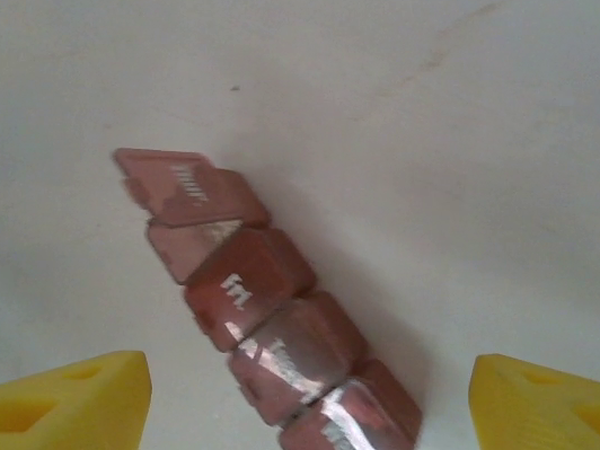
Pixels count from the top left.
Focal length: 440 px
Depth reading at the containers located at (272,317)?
141 millimeters
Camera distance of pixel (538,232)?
129 millimeters
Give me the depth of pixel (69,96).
210 millimeters
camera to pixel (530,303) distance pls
130 millimeters
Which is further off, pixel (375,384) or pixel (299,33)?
Pixel (299,33)
